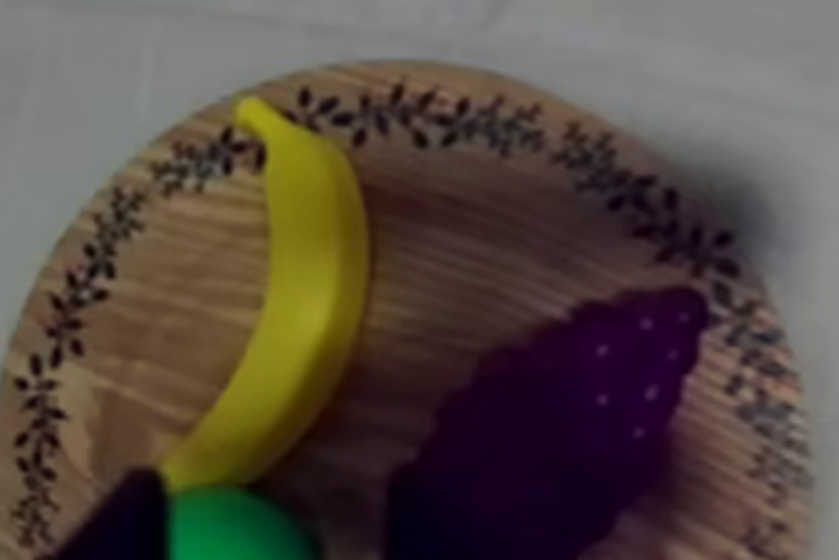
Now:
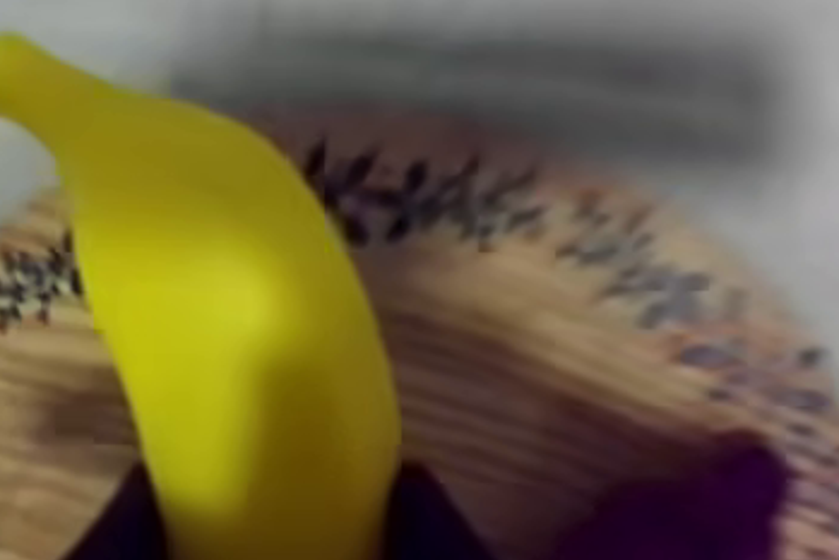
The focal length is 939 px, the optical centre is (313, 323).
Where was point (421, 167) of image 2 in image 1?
[466, 101]
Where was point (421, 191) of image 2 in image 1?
[465, 116]
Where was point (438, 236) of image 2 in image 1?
[475, 145]
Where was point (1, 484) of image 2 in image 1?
[149, 309]
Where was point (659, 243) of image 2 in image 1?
[620, 156]
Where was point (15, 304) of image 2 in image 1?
[179, 179]
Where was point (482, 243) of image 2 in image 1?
[502, 151]
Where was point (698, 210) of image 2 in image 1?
[652, 142]
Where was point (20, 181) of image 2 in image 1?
[192, 102]
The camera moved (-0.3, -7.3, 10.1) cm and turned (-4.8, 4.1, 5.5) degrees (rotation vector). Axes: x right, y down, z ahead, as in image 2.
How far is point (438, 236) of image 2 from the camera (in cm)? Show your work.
In image 1: (475, 145)
Lens distortion: small
Without the rotation = (475, 145) rotated by (4.8, -4.1, -5.5) degrees = (387, 52)
Disparity in y = 52 - 236 = -184 px
Pixels from centre = 52 - 323 = -271 px
Depth = (focal length * move down - pixels from centre * move ahead) / disparity = (939 * (-7.3) - (-271) * 10.1) / (-184) = (-6854.7 - (-2737.1)) / (-184) = -4117.6 / (-184) = 22.4 cm
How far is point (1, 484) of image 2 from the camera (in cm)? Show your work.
In image 1: (149, 309)
Lens distortion: too large to triangulate
Estimated depth ~ 24.9 cm
